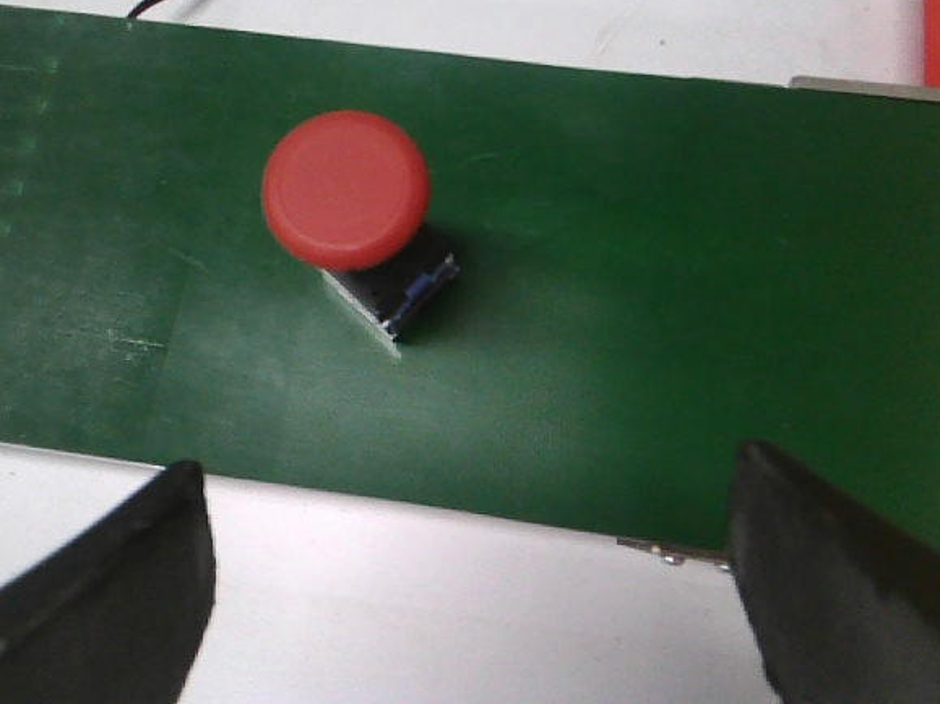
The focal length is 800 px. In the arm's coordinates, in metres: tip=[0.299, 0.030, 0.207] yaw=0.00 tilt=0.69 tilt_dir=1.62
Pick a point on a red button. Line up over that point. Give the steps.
Red button: at (346, 188)
Where the gripper would land: (502, 548)
Error right in the image: about -0.031 m
Error up in the image: about 0.073 m
Image right, in the arm's axes = (cos(yaw), sin(yaw)) = (cos(0.00), sin(0.00)) = (1.000, 0.000)
Image up, in the arm's axes = (-sin(yaw), cos(yaw)) = (0.000, 1.000)
Move = error right * image right + error up * image up = -0.031 * (1.000, 0.000) + 0.073 * (0.000, 1.000) = (-0.031, 0.073) m
Goal = tip + move = (0.299, 0.030) + (-0.031, 0.073) = (0.268, 0.103) m
Distance to move = sqrt((-0.031)^2 + 0.073^2) = 0.079 m
Lined up to begin with (within 0.02 m)? 0.079 >= 0.02, so no
